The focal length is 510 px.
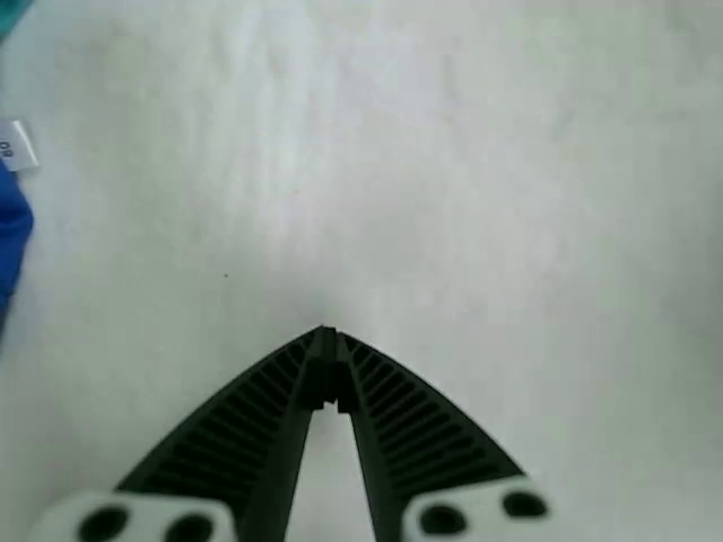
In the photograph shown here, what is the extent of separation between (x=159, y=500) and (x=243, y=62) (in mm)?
114

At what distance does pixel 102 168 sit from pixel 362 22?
8.5 centimetres

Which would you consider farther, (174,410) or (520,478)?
(174,410)

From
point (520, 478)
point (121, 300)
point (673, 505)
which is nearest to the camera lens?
point (520, 478)

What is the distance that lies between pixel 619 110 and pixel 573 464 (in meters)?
0.09

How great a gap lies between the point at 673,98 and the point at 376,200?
0.254ft

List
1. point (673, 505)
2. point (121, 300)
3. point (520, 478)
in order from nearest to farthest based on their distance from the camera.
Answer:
point (520, 478) < point (673, 505) < point (121, 300)

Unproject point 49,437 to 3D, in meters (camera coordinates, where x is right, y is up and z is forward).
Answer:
(-0.092, -0.049, 0.150)

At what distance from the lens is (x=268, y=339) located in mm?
141

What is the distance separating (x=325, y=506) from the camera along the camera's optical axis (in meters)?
0.14

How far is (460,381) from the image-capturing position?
0.438ft

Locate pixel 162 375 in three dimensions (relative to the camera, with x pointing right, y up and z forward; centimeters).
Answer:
(-5.6, -3.0, 14.5)

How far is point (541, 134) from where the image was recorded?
0.13 m

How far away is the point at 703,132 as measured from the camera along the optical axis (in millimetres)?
125

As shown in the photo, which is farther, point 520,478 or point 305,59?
point 305,59

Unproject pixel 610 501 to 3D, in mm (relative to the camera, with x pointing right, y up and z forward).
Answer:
(63, -58, 128)

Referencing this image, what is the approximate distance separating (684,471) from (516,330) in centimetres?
5.3

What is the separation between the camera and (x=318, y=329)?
129 millimetres

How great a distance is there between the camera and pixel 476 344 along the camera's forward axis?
0.13 meters

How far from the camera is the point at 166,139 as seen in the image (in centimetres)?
14.6

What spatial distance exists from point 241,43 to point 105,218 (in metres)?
0.06

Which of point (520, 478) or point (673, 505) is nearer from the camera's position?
point (520, 478)

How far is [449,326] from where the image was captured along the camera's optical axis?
0.13 m
